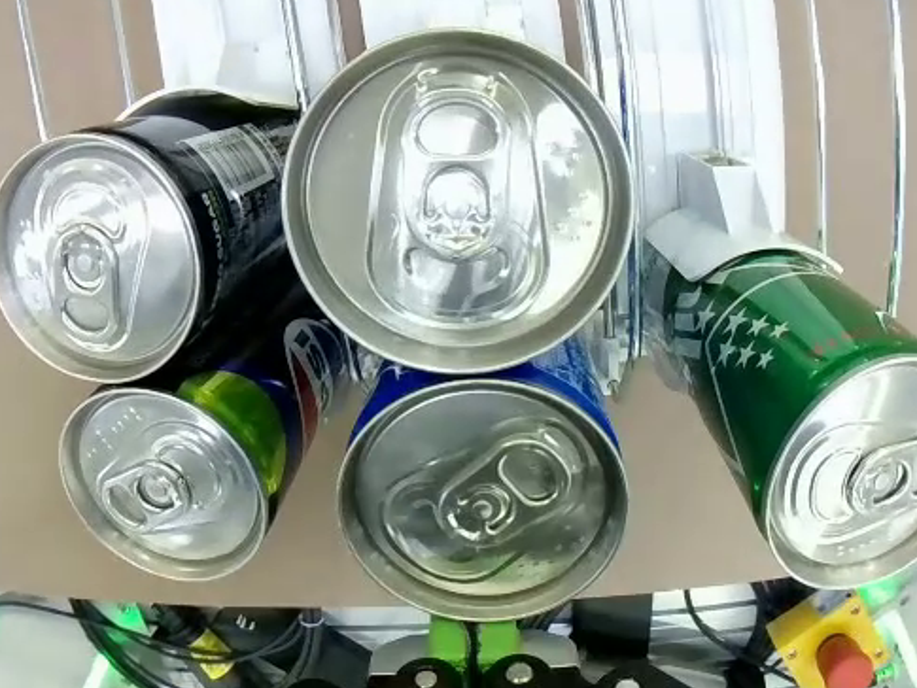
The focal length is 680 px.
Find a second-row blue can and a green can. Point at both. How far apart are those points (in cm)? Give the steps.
Second-row blue can: pixel (483, 486), depth ≈ 11.8 cm
Green can: pixel (847, 430), depth ≈ 10.4 cm
Gap across the image ≈ 6.5 cm
Depth gap = 11.8 - 10.4 = 1.4 cm
Total distance = √(gap across the image² + depth gap²) = √(6.5² + 1.4²) = 6.6 cm
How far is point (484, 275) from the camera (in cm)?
9.8
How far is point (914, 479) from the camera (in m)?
0.108
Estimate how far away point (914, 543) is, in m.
0.115
